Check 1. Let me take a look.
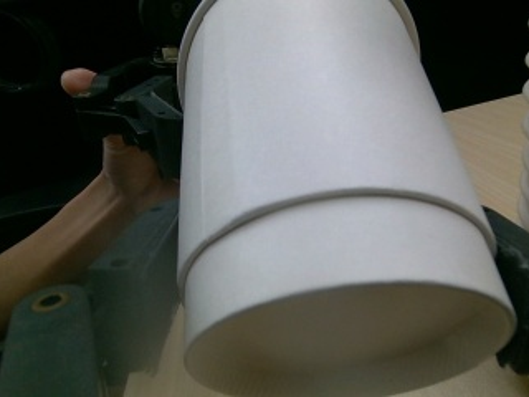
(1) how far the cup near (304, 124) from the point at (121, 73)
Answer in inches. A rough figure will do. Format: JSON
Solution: {"estimate_in": 6}
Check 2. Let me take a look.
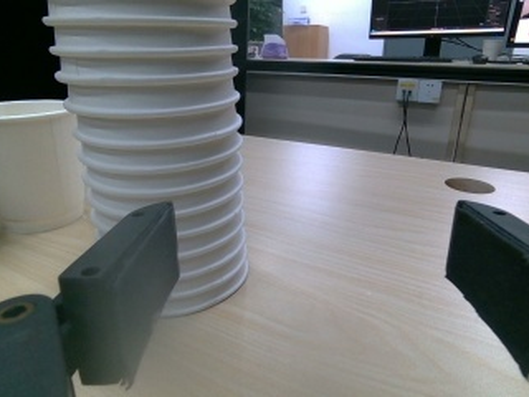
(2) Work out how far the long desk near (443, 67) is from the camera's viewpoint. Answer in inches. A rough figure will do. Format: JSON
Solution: {"estimate_in": 53}
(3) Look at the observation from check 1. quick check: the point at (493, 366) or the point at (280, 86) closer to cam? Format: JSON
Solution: {"estimate": "point at (280, 86)"}
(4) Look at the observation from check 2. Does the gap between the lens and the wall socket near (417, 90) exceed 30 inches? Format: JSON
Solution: {"estimate": true}
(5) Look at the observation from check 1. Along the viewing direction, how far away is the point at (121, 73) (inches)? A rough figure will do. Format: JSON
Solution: {"estimate_in": 7}
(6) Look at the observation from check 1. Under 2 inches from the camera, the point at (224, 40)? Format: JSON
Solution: {"estimate": false}
